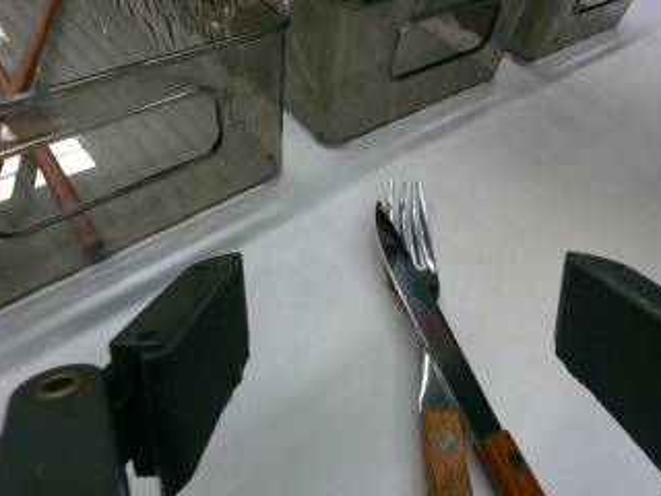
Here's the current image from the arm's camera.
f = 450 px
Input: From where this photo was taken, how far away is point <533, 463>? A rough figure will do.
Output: About 15 cm.
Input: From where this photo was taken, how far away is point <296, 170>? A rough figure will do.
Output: About 23 cm.
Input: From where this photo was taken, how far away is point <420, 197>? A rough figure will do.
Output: About 22 cm.
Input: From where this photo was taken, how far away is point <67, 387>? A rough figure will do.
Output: About 7 cm.
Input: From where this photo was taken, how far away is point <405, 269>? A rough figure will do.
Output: About 18 cm.
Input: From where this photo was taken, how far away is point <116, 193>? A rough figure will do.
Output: About 17 cm.
